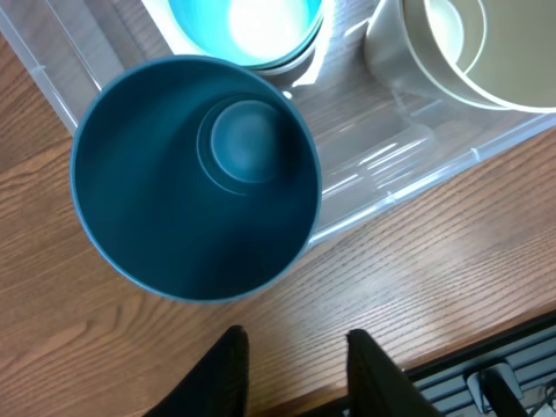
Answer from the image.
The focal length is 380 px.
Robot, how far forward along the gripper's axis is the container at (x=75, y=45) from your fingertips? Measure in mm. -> 176
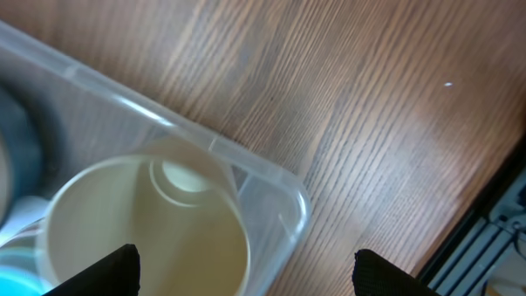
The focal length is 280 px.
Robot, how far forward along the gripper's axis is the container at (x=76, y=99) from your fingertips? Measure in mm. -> 196
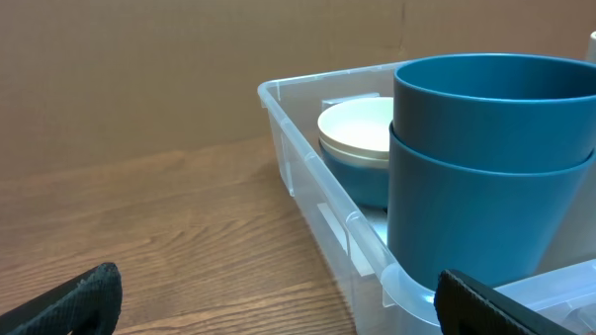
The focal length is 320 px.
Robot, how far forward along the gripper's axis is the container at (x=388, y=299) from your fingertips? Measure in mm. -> 38
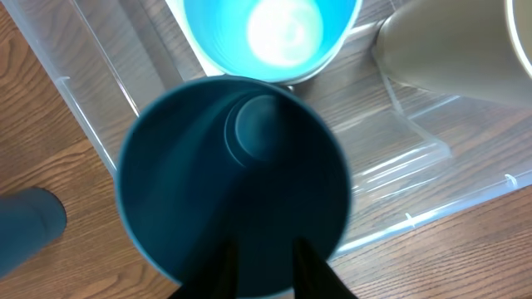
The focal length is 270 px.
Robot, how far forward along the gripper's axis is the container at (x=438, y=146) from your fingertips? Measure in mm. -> 162
